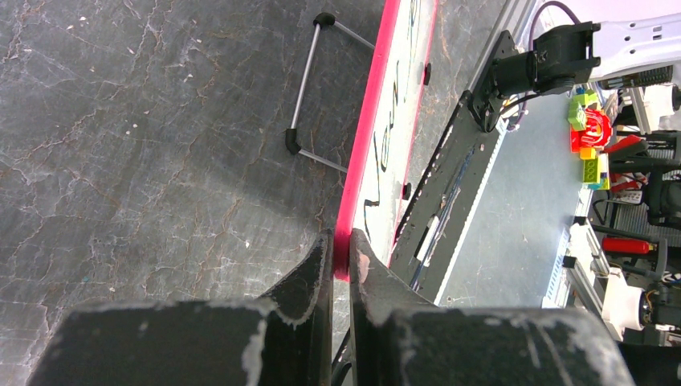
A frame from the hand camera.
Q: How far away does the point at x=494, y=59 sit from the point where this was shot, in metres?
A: 0.579
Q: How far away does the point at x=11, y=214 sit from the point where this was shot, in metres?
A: 0.218
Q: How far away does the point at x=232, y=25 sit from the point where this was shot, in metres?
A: 0.308
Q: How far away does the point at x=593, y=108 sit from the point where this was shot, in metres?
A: 0.880
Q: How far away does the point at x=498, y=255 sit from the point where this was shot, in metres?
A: 0.607
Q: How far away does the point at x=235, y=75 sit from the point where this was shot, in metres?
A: 0.310
